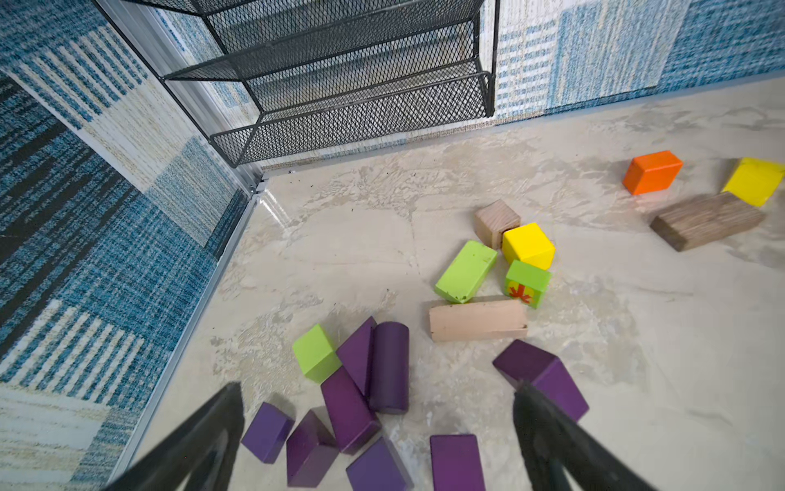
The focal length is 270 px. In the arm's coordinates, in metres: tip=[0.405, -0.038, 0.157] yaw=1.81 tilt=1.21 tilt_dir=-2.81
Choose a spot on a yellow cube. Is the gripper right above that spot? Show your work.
Yellow cube: pixel (527, 246)
Where the gripper would land: (430, 449)
Error right in the picture ≈ 0.104 m
Error up in the picture ≈ 0.125 m
Picture right, in the arm's axes = (cos(yaw), sin(yaw)) = (cos(1.81), sin(1.81)) = (-0.237, 0.972)
Picture up, in the arm's axes = (-sin(yaw), cos(yaw)) = (-0.972, -0.237)
Move = error right × picture right + error up × picture up = 0.104 × (-0.237, 0.972) + 0.125 × (-0.972, -0.237) = (-0.146, 0.071) m
New position = tip + move = (0.405, -0.038) + (-0.146, 0.071) = (0.259, 0.033) m
Distance to move = √((-0.146)² + 0.071²) = 0.162 m
Lined up (within 0.02 m)? 0.162 ≥ 0.02, so no
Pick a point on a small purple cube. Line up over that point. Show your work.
Small purple cube: pixel (456, 464)
Where the gripper would land: (430, 449)
Error right in the picture ≈ 0.018 m
Error up in the picture ≈ -0.011 m
Picture right, in the arm's axes = (cos(yaw), sin(yaw)) = (cos(1.81), sin(1.81)) = (-0.237, 0.972)
Picture up, in the arm's axes = (-sin(yaw), cos(yaw)) = (-0.972, -0.237)
Move = error right × picture right + error up × picture up = 0.018 × (-0.237, 0.972) + (-0.011) × (-0.972, -0.237) = (0.006, 0.020) m
New position = tip + move = (0.405, -0.038) + (0.006, 0.020) = (0.411, -0.018) m
Distance to move = √(0.006² + 0.020²) = 0.021 m
Already lined up (within 0.02 m)? 0.021 ≥ 0.02, so no
